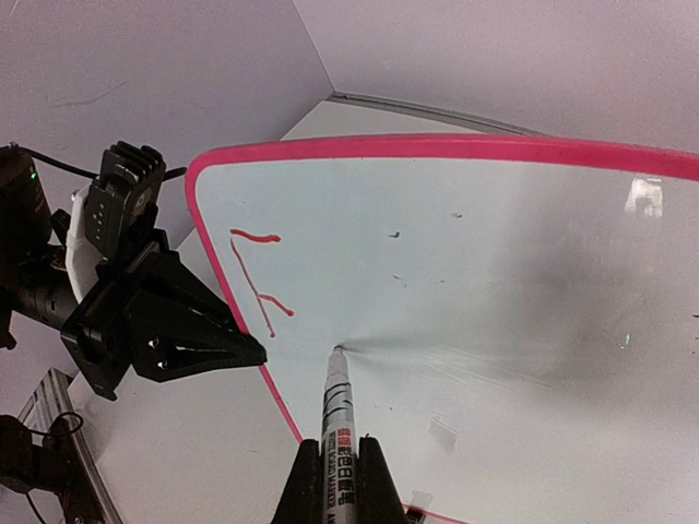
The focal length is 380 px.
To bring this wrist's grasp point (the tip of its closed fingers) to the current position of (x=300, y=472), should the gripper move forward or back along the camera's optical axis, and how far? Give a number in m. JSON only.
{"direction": "back", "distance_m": 0.018}

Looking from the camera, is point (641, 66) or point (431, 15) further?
point (431, 15)

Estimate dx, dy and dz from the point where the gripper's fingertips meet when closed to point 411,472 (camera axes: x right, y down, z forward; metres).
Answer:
(0.041, 0.079, 0.113)

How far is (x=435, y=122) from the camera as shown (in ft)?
1.754

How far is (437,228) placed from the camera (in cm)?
10.9

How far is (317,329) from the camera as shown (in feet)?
0.548

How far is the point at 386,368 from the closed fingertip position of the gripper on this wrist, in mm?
67

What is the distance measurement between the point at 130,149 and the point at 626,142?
0.516 meters

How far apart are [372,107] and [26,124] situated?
0.550 m

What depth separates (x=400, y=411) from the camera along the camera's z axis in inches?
6.80

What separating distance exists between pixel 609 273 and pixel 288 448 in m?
0.334

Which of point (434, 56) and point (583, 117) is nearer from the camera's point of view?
point (583, 117)

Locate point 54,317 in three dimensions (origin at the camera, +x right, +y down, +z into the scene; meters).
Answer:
(-0.185, 0.035, 0.192)

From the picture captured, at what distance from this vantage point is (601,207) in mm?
81

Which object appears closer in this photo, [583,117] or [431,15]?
[583,117]

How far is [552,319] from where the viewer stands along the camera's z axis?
105mm

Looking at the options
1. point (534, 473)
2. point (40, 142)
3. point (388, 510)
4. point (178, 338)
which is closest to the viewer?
point (388, 510)

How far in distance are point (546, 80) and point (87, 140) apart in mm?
624

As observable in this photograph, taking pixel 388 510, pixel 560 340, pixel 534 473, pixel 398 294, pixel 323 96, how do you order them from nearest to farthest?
1. pixel 388 510
2. pixel 560 340
3. pixel 398 294
4. pixel 534 473
5. pixel 323 96

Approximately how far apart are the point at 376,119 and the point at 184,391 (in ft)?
1.627

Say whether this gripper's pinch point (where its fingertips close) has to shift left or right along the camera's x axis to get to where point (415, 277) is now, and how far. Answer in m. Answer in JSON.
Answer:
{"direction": "right", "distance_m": 0.022}

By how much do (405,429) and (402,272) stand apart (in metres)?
0.100

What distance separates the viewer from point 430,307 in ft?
0.417

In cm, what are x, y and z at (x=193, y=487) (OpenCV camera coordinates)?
(-16.3, 24.8, 34.3)

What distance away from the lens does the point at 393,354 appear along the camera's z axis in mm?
150

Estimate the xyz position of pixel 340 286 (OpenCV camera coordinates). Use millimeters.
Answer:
(-1, 9, 144)

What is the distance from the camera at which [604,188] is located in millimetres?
78
